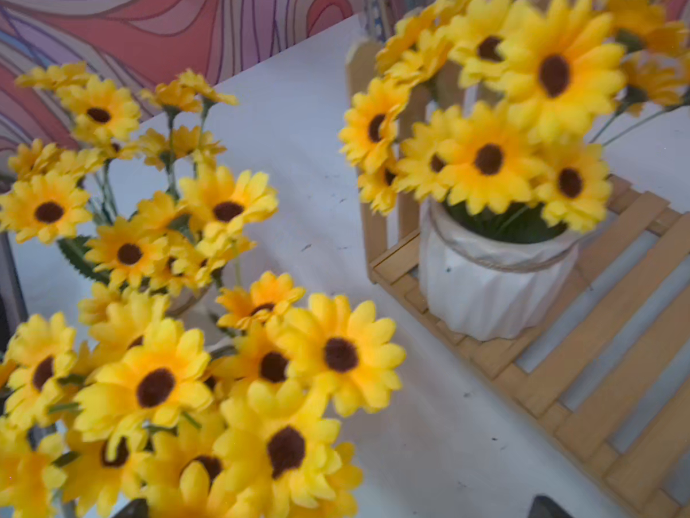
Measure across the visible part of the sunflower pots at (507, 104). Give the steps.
Actual span ≈ 10.7 cm
Edge pixels: (415, 15), (607, 201)
Apparent span = √((607 − 415)² + (201 − 15)²) = 267 px
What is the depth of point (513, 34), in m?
0.128
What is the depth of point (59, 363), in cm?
13.3
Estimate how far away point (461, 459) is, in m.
0.241
